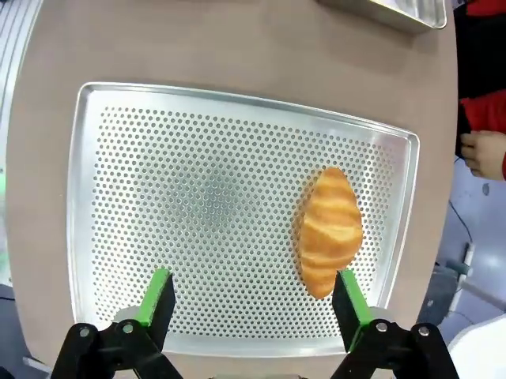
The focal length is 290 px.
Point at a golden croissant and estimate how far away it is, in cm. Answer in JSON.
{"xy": [330, 229], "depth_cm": 27.5}
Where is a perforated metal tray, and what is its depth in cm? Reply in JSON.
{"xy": [190, 181], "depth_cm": 29.8}
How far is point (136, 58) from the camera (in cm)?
27.2
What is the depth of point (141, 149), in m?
0.29
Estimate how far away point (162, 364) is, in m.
0.08
